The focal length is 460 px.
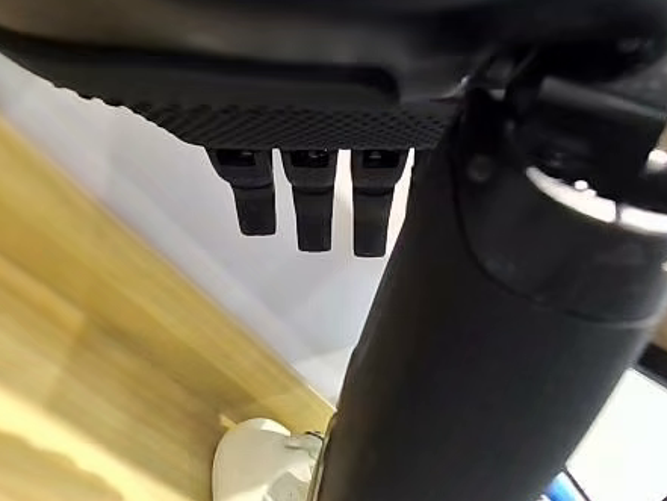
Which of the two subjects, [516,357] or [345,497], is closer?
[516,357]

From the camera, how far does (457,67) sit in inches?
2.18

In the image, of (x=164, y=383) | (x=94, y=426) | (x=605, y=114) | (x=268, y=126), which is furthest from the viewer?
(x=164, y=383)

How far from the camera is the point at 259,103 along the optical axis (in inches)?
2.61

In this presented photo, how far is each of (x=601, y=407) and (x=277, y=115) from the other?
70 mm

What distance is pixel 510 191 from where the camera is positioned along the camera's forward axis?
0.187 feet

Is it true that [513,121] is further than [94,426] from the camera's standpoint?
No

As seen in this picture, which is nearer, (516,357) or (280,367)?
(516,357)

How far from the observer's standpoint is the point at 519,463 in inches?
2.96

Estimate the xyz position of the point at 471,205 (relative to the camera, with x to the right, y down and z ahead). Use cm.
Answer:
(1.9, -0.6, 6.1)

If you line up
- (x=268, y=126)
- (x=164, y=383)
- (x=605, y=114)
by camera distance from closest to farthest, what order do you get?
(x=605, y=114)
(x=268, y=126)
(x=164, y=383)

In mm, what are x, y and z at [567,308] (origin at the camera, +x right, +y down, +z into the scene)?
(32, 8, 61)

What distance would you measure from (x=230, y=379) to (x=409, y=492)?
455 mm

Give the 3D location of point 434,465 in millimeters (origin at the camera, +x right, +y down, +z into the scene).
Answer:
(17, 37, 79)

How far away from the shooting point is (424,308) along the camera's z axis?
2.79 inches

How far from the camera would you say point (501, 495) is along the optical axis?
80mm

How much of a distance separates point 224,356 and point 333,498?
0.424 m

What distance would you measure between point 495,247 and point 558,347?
1.8 cm

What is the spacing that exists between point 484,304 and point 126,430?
0.362 metres

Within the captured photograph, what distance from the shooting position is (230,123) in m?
0.083

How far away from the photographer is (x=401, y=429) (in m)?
0.078

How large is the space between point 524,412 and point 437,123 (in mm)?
47

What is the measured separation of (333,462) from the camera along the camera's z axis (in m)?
0.096
